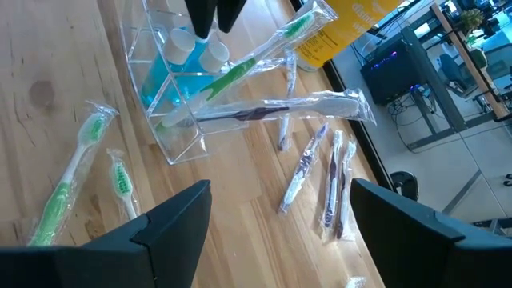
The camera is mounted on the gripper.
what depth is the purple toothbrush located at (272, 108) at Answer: Around 22.8 centimetres.
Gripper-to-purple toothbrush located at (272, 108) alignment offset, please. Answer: Left by 0.1 centimetres, up by 0.4 centimetres.
